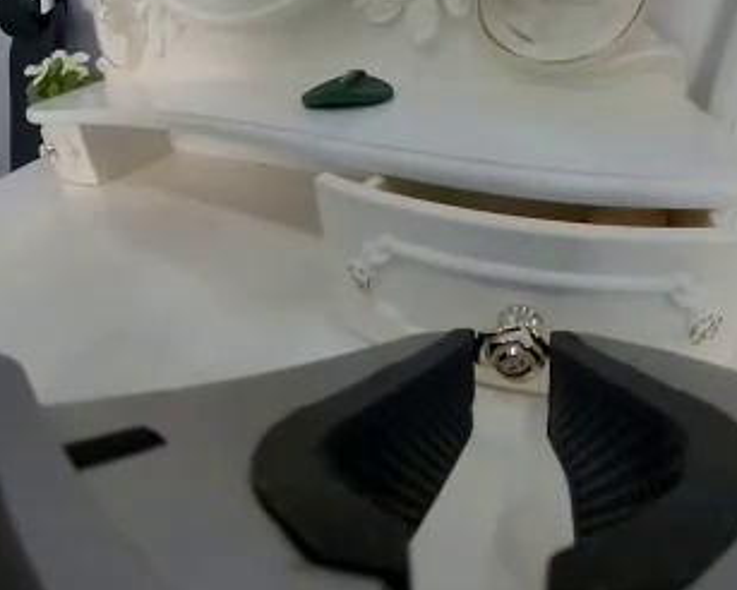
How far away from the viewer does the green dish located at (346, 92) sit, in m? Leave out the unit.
0.193
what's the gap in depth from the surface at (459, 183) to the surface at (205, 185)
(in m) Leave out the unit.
0.226
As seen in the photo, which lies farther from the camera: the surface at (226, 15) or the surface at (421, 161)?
surface at (226, 15)
